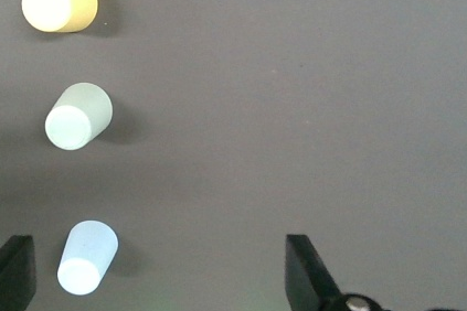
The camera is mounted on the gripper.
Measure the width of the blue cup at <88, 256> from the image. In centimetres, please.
6.7 centimetres
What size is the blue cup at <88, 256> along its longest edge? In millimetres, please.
104 millimetres
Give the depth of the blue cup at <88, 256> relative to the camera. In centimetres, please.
56.7 centimetres
